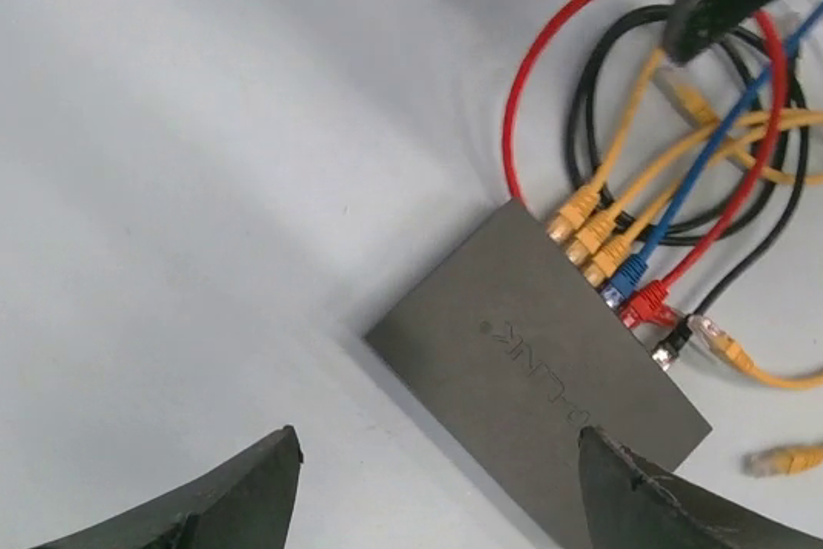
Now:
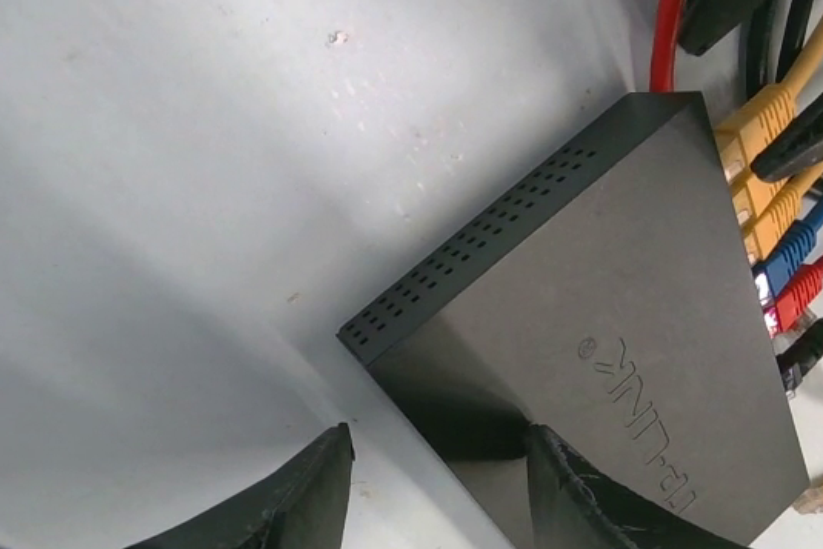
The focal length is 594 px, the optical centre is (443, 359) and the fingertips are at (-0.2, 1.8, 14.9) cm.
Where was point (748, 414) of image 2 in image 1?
[624, 371]
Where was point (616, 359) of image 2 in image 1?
[507, 333]
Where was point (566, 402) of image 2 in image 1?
[480, 358]
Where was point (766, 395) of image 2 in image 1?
[636, 359]
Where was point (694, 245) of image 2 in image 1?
[540, 270]
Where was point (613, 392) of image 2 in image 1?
[511, 353]
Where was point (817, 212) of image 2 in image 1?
[644, 249]
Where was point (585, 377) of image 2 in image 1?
[489, 344]
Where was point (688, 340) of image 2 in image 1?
[554, 322]
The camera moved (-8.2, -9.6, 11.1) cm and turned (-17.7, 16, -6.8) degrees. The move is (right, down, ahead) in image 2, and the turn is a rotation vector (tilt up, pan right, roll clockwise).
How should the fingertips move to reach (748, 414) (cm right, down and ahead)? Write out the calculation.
In image 1: (624, 371)
Lens distortion: small
With the camera's turn undone = (624, 371) rotated by (17.7, -16, 6.8) degrees = (464, 197)
Parallax in x = 464 - 748 = -284 px
Pixels from centre = 464 - 443 = 21 px
Depth = (focal length · move right - pixels from centre · move ahead) / parallax = (594 · (-8.2) - 21 · 11.1) / (-284) = (-4870.8 - 233.1) / (-284) = -5103.9 / (-284) = 18.0 cm
Right of the camera = (x - centre x) · depth / focal length = (748 - 443) · 18.0 / 594 = 9.2 cm
Down from the camera = (y - centre y) · depth / focal length = (414 - 359) · 18.0 / 594 = 1.7 cm
Offset = (right, down, depth) - fingertips = (9.2, 1.7, 18.0) - (-0.2, 1.8, 14.9) = (9.4, -0.1, 3.1) cm
Is that point where the fingertips would close? no
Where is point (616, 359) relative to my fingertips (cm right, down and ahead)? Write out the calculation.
In image 1: (507, 333)
Lens distortion: small
With the camera's turn undone = (507, 333) rotated by (17.7, -16, 6.8) degrees = (352, 137)
Parallax in x = 352 - 616 = -264 px
Pixels from centre = 352 - 443 = -91 px
Depth = (focal length · move right - pixels from centre · move ahead) / parallax = (594 · (-8.2) - (-91) · 11.1) / (-264) = (-4870.8 - (-1010.1)) / (-264) = -3860.7 / (-264) = 14.6 cm
Right of the camera = (x - centre x) · depth / focal length = (616 - 443) · 14.6 / 594 = 4.3 cm
Down from the camera = (y - centre y) · depth / focal length = (359 - 359) · 14.6 / 594 = 0.0 cm
Offset = (right, down, depth) - fingertips = (4.3, 0.0, 14.6) - (-0.2, 1.8, 14.9) = (4.5, -1.8, -0.3) cm
Is that point where the fingertips would close? maybe
